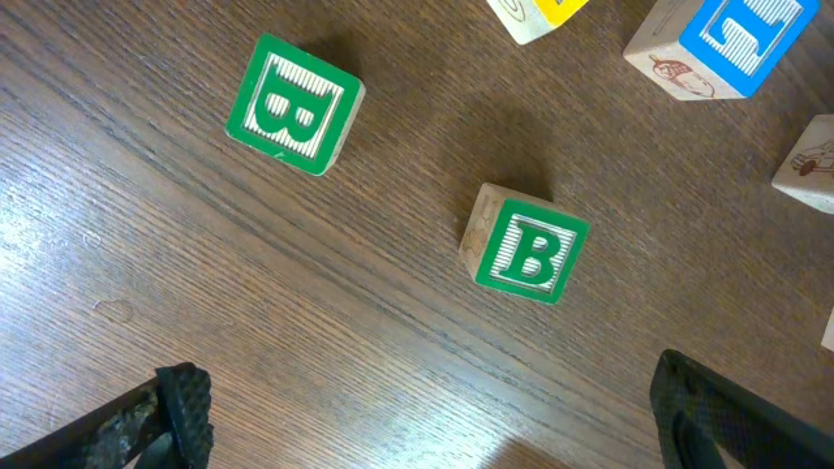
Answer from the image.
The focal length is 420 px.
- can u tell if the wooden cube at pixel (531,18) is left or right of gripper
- right
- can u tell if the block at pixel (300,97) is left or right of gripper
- left
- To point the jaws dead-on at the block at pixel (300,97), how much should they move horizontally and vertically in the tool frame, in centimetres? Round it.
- 3 centimetres to the left / 6 centimetres up
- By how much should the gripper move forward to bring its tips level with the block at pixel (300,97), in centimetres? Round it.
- 5 centimetres
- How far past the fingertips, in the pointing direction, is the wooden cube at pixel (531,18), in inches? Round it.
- 3 inches
